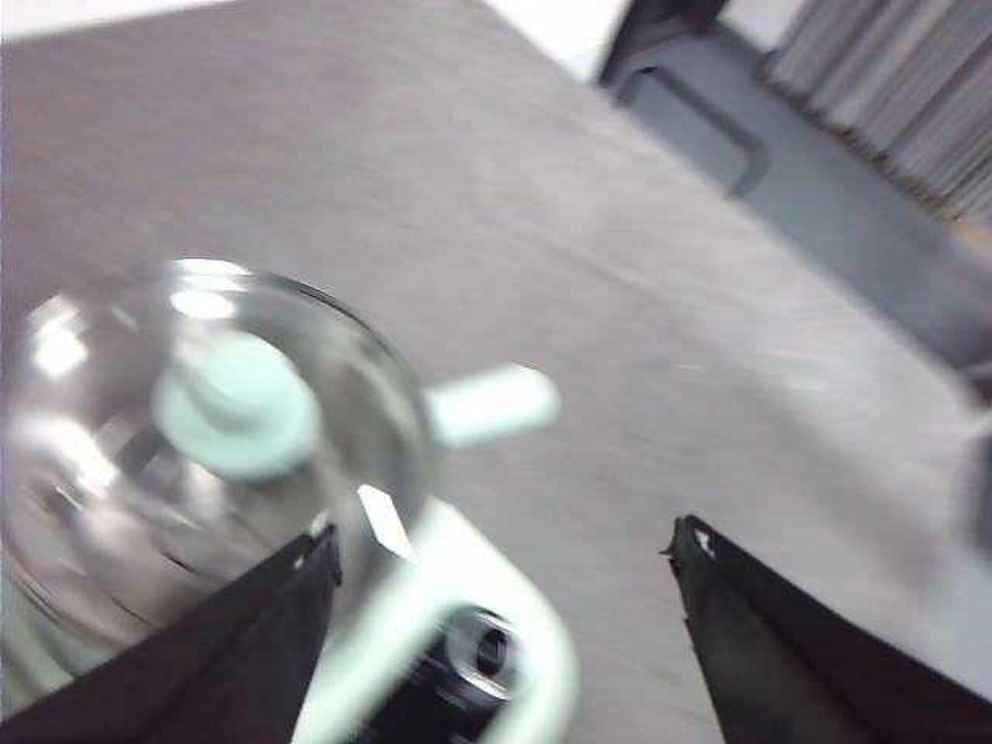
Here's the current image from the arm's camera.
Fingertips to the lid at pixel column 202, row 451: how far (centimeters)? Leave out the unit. 15.8
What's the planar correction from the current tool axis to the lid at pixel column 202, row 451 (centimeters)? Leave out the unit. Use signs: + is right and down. [-10.5, 3.9]
